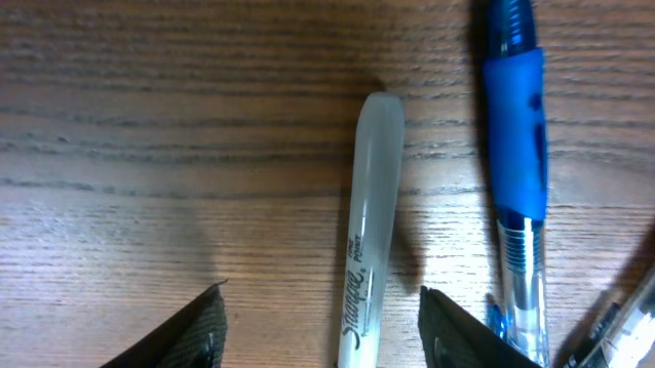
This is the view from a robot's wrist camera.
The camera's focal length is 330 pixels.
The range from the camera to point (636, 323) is 10.1 centimeters.
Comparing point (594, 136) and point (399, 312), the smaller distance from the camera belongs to point (594, 136).
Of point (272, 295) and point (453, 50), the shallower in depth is point (453, 50).
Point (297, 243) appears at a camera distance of 9.8 centimeters.
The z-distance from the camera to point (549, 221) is 9.3 centimeters.
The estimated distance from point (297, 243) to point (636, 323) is 10.5 centimeters.
